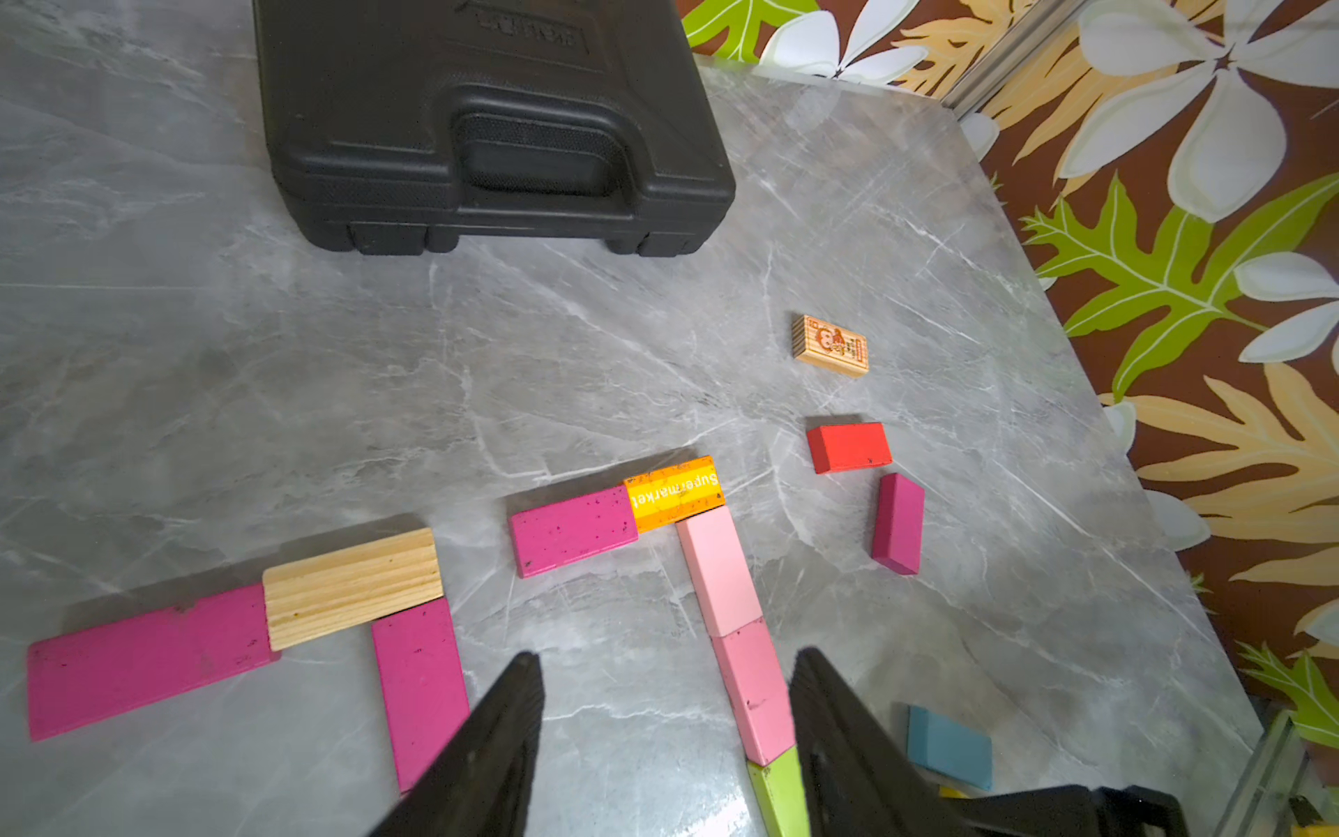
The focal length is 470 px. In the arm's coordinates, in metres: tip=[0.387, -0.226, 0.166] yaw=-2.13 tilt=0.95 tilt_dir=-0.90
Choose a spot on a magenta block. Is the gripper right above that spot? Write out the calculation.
Magenta block: at (145, 663)
Spot straight below the gripper: (533, 650)
Offset right in the image ≈ -0.132 m
Offset up in the image ≈ -0.001 m
Image right, in the arm's axes = (cos(yaw), sin(yaw)) = (cos(-2.13), sin(-2.13)) = (-0.531, -0.848)
Image up, in the arm's axes = (-sin(yaw), cos(yaw)) = (0.848, -0.531)
Move = offset right × image right + offset up × image up = -0.132 × (-0.531, -0.848) + (-0.001) × (0.848, -0.531) = (0.069, 0.112) m
New position = tip + move = (0.387, -0.226) + (0.069, 0.112) = (0.456, -0.114) m
Distance to move = √(0.069² + 0.112²) = 0.132 m
Lined up (within 0.02 m)? 0.132 ≥ 0.02, so no
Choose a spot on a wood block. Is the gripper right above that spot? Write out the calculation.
Wood block: at (353, 586)
Spot straight below the gripper: (533, 650)
Offset right in the image ≈ -0.077 m
Offset up in the image ≈ 0.024 m
Image right, in the arm's axes = (cos(yaw), sin(yaw)) = (cos(-2.13), sin(-2.13)) = (-0.531, -0.848)
Image up, in the arm's axes = (-sin(yaw), cos(yaw)) = (0.848, -0.531)
Move = offset right × image right + offset up × image up = -0.077 × (-0.531, -0.848) + 0.024 × (0.848, -0.531) = (0.061, 0.053) m
New position = tip + move = (0.387, -0.226) + (0.061, 0.053) = (0.448, -0.173) m
Distance to move = √(0.061² + 0.053²) = 0.081 m
Lined up (within 0.02 m)? 0.081 ≥ 0.02, so no
